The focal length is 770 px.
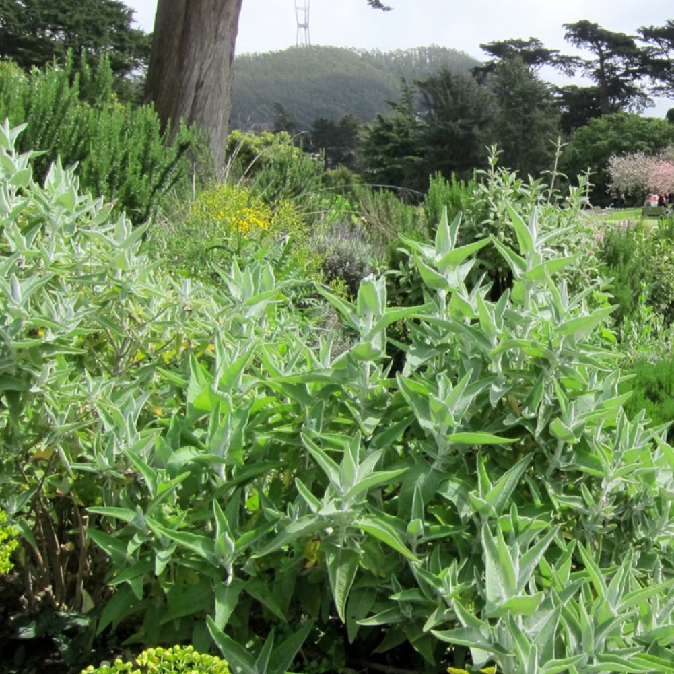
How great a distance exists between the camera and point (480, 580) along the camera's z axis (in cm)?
133

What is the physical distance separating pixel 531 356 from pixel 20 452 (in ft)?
3.64

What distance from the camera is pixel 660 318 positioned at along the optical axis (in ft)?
21.9

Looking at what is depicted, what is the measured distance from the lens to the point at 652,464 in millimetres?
1520

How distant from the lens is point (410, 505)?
1418 millimetres

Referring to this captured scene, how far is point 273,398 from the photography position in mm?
1622

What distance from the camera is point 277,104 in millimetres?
66525

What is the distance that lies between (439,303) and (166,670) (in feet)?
2.86

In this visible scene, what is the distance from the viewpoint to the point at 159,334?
2009 mm

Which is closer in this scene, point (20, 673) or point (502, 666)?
point (502, 666)

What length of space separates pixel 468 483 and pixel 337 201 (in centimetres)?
1213

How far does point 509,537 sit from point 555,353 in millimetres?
354

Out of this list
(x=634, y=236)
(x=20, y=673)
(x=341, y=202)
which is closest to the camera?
(x=20, y=673)

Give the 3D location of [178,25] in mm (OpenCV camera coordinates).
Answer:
(-2087, -4085, 10110)

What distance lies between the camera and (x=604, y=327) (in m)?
5.46

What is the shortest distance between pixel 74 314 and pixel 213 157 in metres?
8.62

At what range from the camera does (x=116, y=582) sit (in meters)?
1.34

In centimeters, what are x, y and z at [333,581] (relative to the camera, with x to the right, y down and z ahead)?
(-1, 41, 129)

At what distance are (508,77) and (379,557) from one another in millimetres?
49175

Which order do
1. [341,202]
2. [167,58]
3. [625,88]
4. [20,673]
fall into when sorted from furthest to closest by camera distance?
[625,88], [341,202], [167,58], [20,673]

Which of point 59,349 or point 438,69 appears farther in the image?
point 438,69

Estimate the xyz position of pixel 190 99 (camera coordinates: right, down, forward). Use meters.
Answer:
(-1.93, -3.12, 10.12)

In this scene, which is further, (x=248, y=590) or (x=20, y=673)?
(x=20, y=673)
